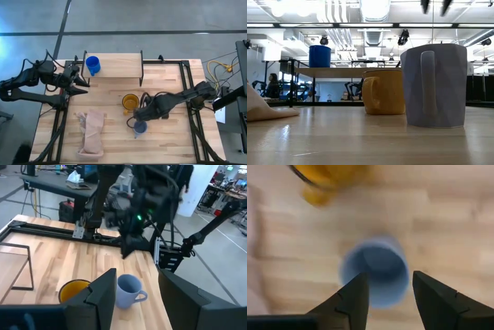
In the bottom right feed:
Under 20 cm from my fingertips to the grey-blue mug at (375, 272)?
Yes.
